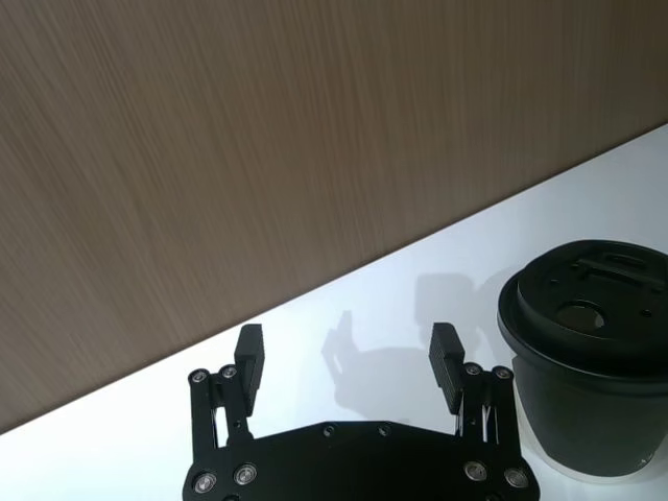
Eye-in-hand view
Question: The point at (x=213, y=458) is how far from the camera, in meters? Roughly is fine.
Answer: 0.12

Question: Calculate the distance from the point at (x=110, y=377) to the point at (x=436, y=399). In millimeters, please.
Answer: 282

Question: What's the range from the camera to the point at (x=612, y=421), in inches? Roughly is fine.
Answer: 7

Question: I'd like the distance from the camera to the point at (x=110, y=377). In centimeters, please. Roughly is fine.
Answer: 36

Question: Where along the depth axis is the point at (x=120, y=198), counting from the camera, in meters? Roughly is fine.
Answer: 0.31

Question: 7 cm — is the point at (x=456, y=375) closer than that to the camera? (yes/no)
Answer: No

